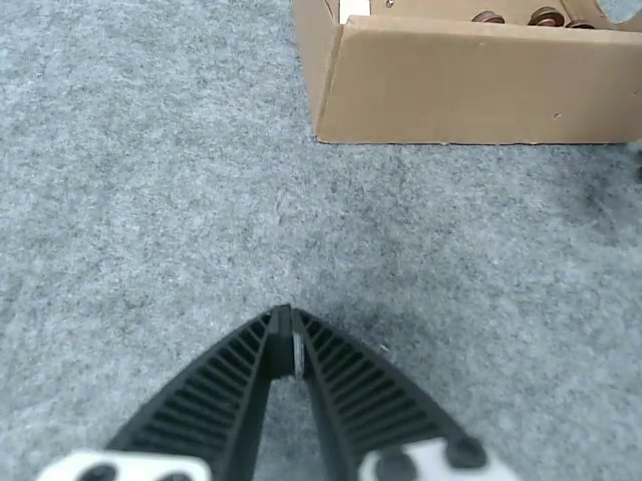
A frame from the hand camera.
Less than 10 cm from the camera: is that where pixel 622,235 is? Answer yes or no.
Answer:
no
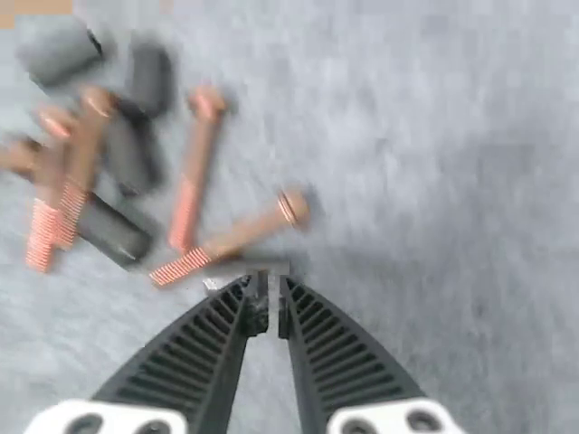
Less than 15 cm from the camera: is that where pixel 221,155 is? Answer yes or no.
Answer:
no
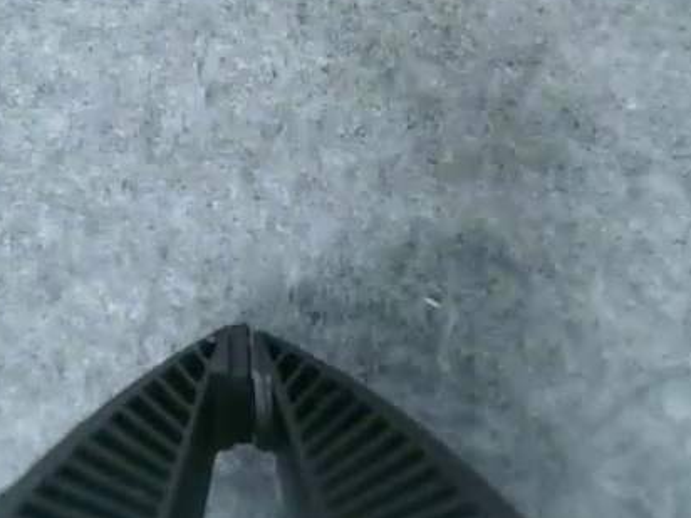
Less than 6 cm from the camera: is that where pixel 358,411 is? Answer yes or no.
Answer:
no
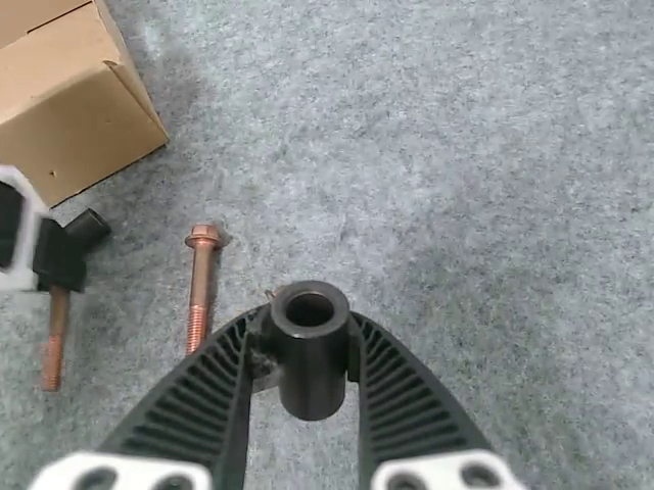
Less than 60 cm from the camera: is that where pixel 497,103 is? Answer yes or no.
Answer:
yes
